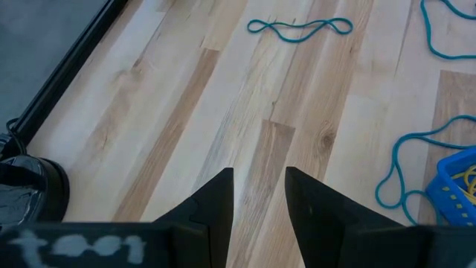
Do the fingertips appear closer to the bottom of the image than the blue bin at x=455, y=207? No.
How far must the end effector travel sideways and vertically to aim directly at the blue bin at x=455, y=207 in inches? 6.2 inches right and 2.4 inches down in the end effector's frame.
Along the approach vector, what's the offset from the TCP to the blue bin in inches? I'd say 2.4 inches.
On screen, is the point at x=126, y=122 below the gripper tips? No.
